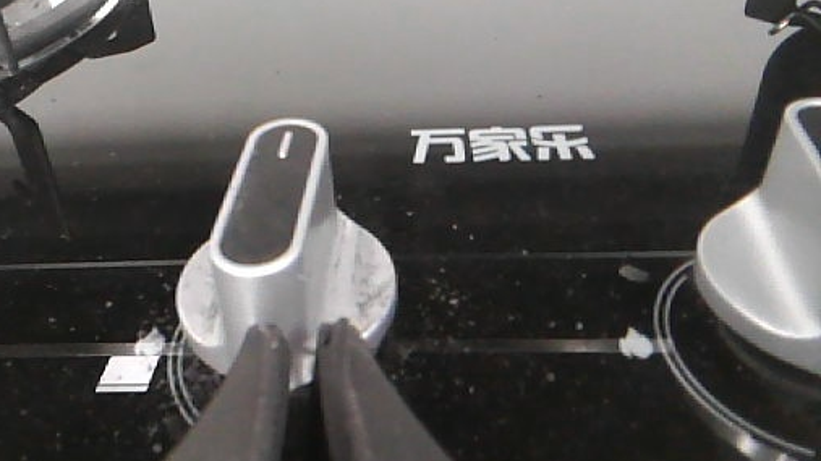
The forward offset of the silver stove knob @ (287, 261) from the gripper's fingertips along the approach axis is 2 centimetres.
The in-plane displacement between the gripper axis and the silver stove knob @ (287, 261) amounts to 0 centimetres left and 1 centimetre up.
